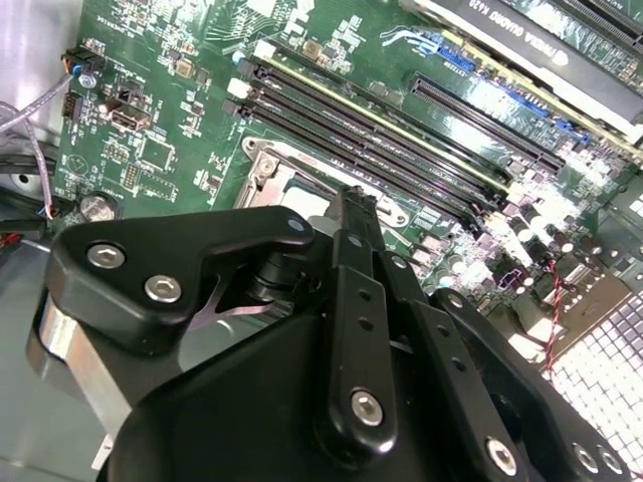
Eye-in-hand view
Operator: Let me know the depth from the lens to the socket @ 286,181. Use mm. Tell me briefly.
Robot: Roughly 215 mm.
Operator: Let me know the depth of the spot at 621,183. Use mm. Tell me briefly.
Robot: Roughly 213 mm.
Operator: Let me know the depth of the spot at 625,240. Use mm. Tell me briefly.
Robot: Roughly 211 mm.
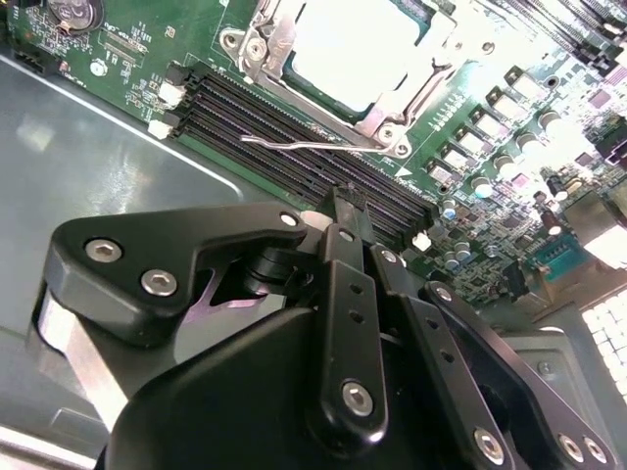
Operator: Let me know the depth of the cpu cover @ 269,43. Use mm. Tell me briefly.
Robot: Roughly 163 mm.
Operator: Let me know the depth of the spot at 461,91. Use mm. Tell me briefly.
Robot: Roughly 169 mm.
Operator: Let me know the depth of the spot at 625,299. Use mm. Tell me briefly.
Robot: Roughly 178 mm.
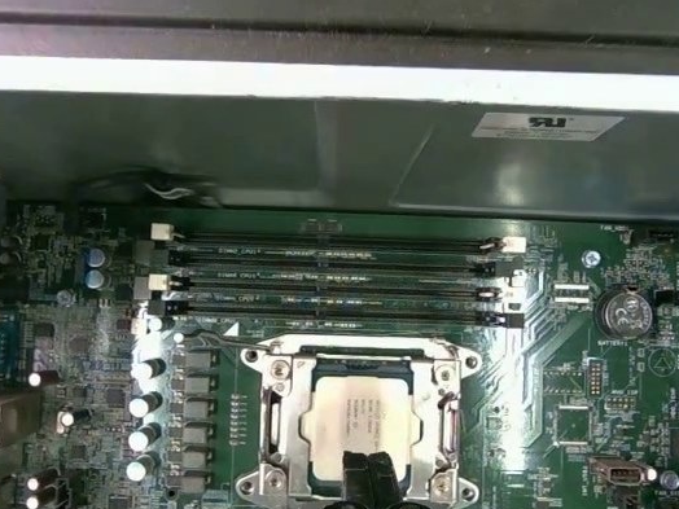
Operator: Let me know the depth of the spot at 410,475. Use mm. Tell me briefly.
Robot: Roughly 208 mm.
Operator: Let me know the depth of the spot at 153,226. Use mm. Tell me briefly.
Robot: Roughly 203 mm.
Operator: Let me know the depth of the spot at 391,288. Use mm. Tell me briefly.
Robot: Roughly 220 mm.
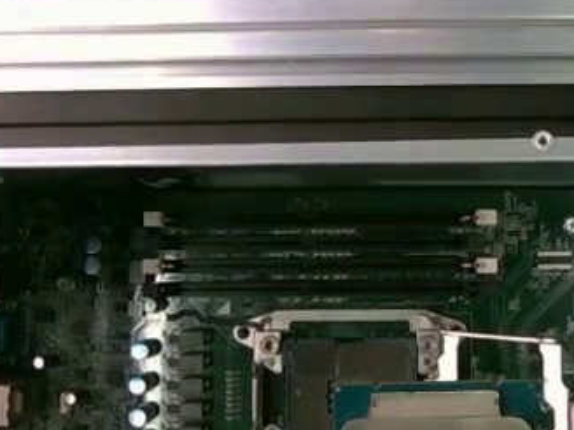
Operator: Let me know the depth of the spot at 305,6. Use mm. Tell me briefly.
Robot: Roughly 342 mm.
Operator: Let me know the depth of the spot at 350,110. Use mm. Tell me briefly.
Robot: Roughly 162 mm.
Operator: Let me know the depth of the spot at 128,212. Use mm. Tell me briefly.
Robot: Roughly 328 mm.
